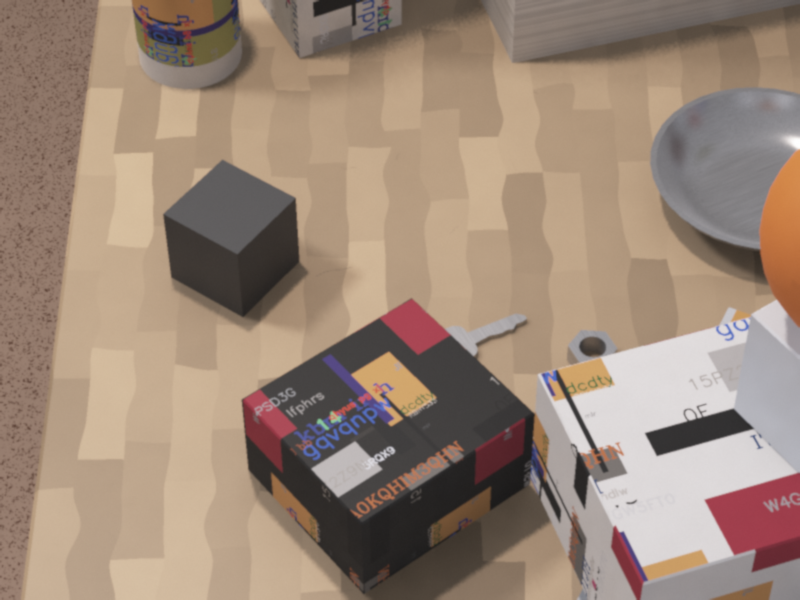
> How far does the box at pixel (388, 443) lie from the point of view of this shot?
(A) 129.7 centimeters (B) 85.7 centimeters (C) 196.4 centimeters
(B) 85.7 centimeters
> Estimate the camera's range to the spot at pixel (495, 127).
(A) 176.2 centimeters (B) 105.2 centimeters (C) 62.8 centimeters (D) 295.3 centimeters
(B) 105.2 centimeters
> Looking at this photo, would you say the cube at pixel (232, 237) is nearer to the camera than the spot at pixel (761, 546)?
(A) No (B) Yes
(A) No
